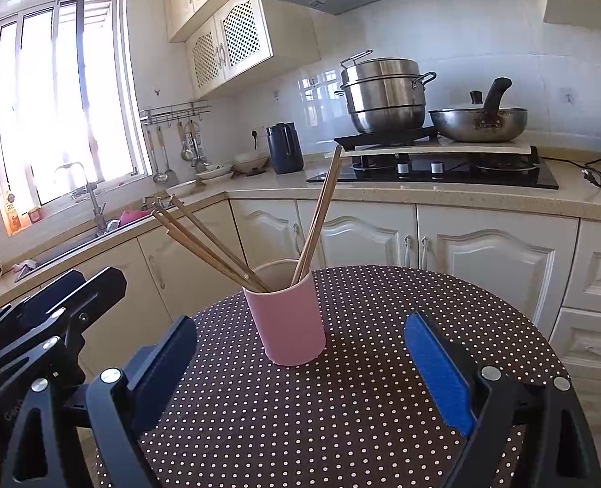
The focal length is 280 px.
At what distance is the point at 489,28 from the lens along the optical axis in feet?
2.125

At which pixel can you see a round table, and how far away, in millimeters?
[346,437], 221 millimeters

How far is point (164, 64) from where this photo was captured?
1336 millimetres

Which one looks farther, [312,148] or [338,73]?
[312,148]

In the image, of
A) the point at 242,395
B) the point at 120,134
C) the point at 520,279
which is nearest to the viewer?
the point at 242,395

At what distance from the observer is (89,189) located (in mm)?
1085

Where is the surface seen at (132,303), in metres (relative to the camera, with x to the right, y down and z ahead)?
(-0.634, 0.229, 0.928)

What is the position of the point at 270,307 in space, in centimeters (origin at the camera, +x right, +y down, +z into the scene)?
(-3.2, 6.7, 29.4)

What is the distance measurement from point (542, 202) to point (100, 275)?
666 mm

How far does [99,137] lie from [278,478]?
68.72 inches

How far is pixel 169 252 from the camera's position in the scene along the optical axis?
102.1 centimetres

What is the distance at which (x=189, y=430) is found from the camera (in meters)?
0.248

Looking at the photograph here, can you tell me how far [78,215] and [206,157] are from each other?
865 mm

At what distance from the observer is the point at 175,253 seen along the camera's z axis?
1.043 m

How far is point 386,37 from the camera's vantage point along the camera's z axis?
954mm

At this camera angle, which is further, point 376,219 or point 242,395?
point 376,219

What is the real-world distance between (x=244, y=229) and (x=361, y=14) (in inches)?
44.64

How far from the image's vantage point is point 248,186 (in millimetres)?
1151
